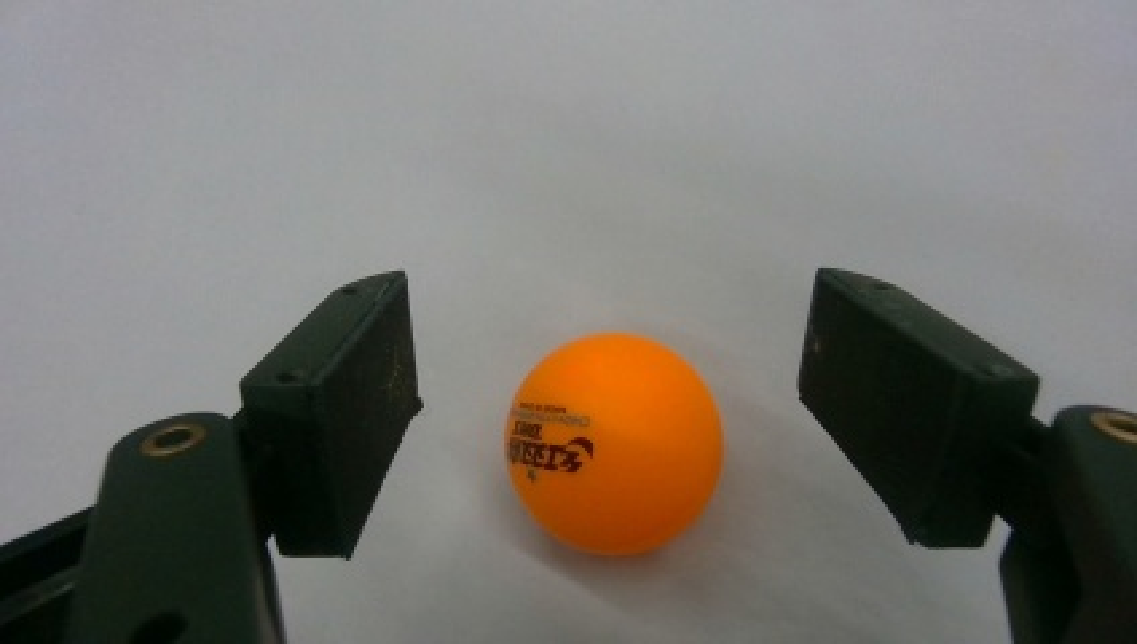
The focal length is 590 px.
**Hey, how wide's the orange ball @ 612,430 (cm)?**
3.7 cm wide.

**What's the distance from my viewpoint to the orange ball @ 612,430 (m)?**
Somewhere near 0.091 m.

